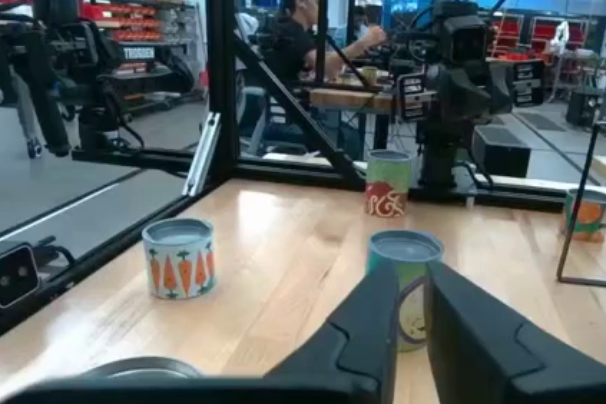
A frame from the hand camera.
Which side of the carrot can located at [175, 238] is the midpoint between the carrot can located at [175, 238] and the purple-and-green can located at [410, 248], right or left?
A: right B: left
A
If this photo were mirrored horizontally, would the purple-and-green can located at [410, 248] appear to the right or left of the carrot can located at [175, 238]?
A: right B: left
B
